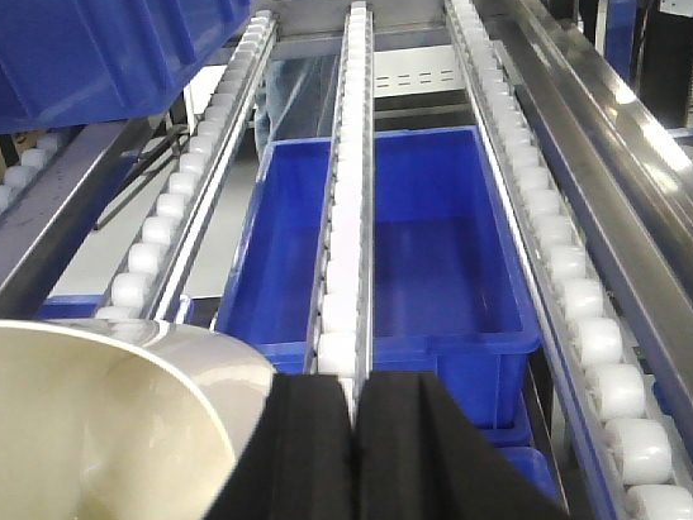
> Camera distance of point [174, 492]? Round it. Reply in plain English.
Point [174, 492] appears at a camera distance of 0.26 meters.
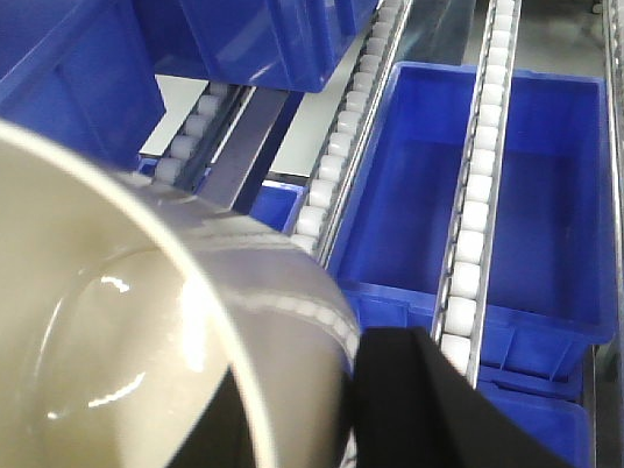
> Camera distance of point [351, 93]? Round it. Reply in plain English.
Point [351, 93] appears at a camera distance of 0.63 meters.
